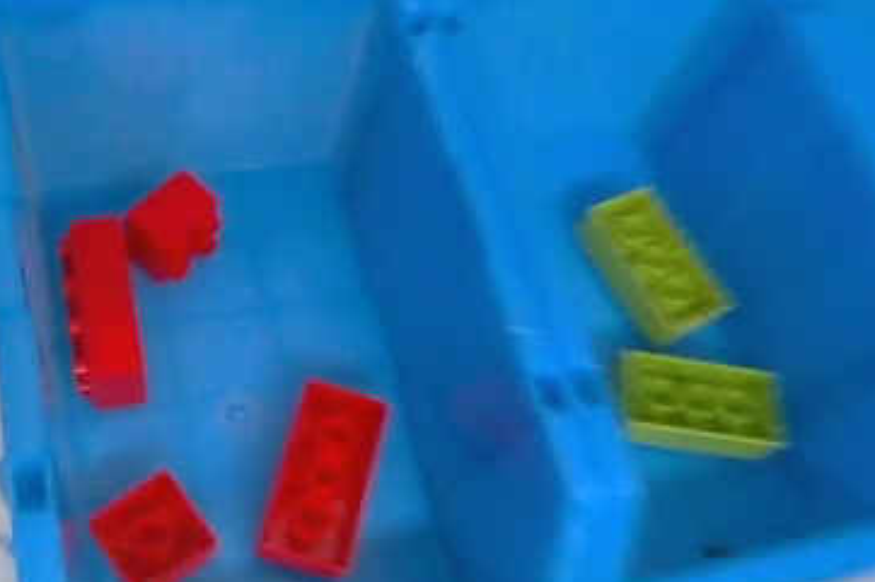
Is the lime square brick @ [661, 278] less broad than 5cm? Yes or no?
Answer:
Yes
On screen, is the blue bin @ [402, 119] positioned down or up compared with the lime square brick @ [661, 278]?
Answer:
up
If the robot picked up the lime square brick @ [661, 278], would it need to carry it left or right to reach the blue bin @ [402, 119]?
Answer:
left
